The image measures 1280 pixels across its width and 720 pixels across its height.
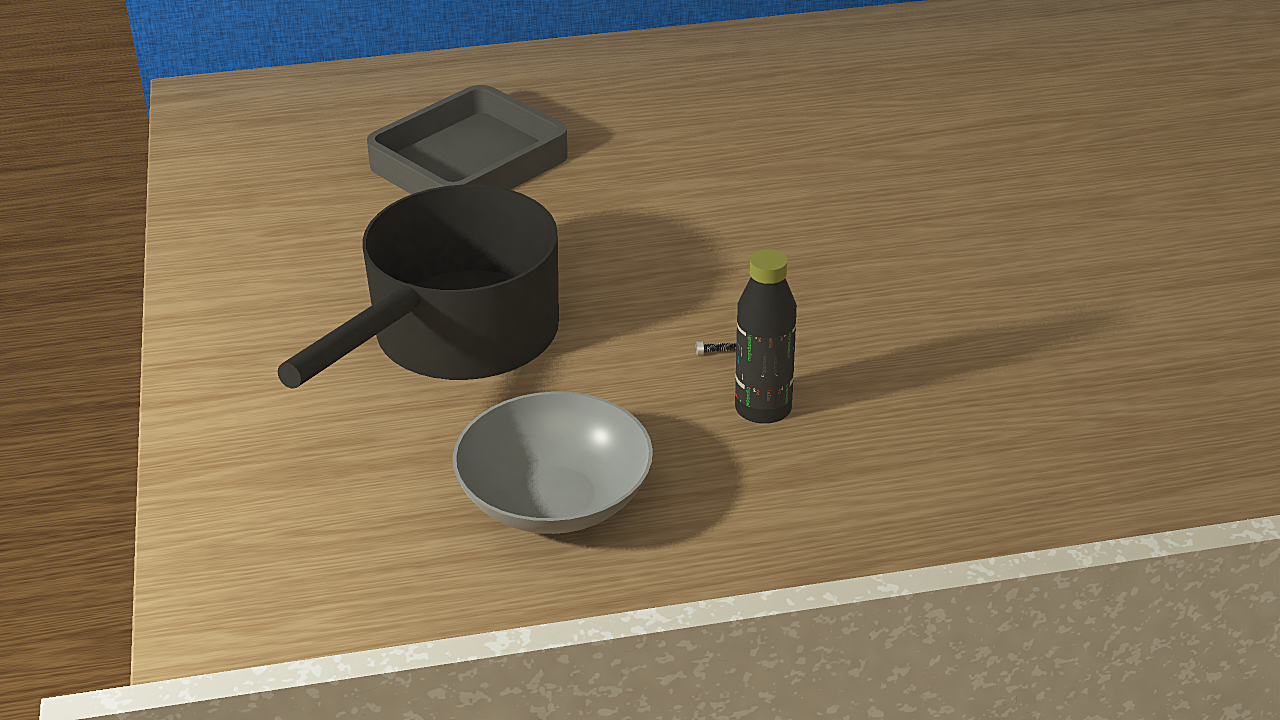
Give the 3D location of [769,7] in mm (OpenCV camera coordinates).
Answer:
(150, -409, 2130)

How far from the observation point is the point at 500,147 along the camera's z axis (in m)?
1.90

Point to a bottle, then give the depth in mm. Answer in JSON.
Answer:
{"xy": [765, 341], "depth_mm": 1490}

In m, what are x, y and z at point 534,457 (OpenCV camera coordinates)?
(-0.086, 0.080, 1.501)

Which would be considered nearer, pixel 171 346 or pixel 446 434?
pixel 446 434

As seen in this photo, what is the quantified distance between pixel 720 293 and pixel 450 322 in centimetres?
27.4

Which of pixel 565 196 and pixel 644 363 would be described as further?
pixel 565 196

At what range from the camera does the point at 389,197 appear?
183.2cm

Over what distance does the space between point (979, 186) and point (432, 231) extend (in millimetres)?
553

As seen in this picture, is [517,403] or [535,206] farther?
[535,206]

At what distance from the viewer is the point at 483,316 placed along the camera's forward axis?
61.25 inches

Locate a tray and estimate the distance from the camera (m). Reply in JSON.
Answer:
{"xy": [468, 143], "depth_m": 1.908}

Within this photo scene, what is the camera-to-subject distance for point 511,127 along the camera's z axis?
6.344 ft

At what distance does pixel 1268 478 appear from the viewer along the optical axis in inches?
58.23

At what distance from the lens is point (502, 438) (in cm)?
149.6

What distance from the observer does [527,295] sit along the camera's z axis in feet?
5.15

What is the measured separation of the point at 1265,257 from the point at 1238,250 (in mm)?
25

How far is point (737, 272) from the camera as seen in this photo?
5.644ft

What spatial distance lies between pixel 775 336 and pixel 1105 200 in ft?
1.63
